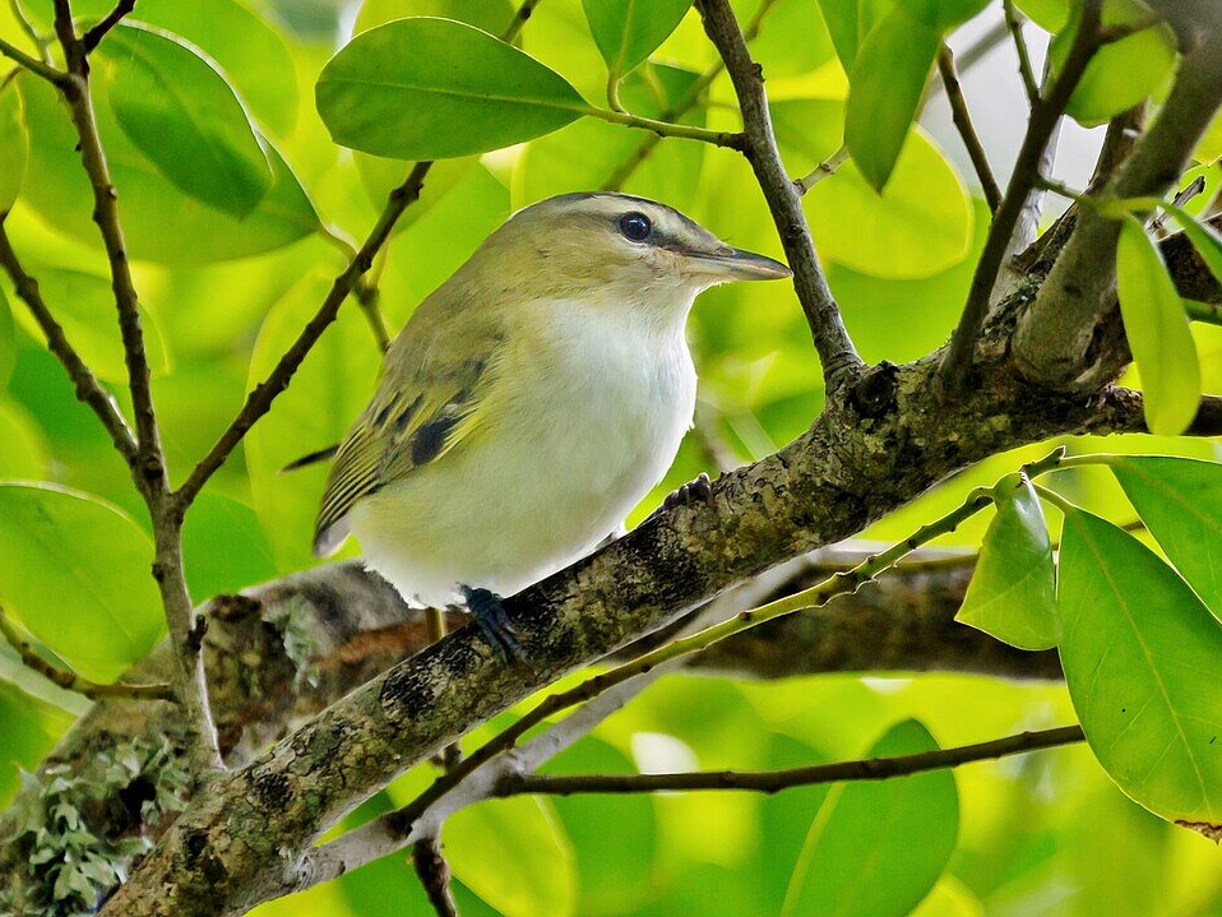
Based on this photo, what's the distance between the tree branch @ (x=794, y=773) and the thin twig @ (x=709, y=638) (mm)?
Approx. 25 millimeters.
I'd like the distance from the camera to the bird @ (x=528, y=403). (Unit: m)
Approx. 0.29 meters.
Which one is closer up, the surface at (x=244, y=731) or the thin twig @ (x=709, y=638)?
The thin twig @ (x=709, y=638).
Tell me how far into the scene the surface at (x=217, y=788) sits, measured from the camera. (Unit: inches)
Approx. 10 inches.
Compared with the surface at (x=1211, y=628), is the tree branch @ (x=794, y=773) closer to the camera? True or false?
False.
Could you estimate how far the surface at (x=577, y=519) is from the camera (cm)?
Approx. 29 centimeters.
